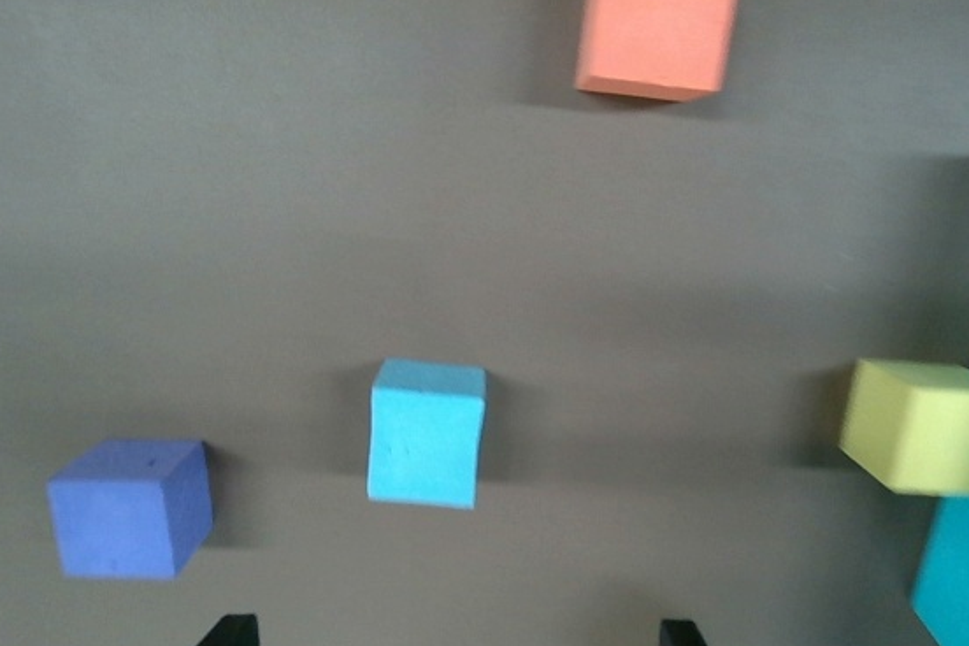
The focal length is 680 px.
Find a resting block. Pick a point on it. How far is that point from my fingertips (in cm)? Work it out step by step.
Where the fingertips would meet: pixel (465, 634), depth ≈ 16.4 cm
Resting block: pixel (129, 502), depth ≈ 36.6 cm
Forward = object depth − fingertip depth = 36.6 − 16.4 = 20.2 cm
Right of the fingertips ≈ -19.6 cm
Down from the fingertips ≈ 0.3 cm
Straight-line distance = √(forward² + right² + down²) = √(20.2² + (-19.6)² + 0.3²) = 28.1 cm
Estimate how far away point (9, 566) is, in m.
0.445
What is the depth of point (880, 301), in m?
0.400
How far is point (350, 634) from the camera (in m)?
0.465
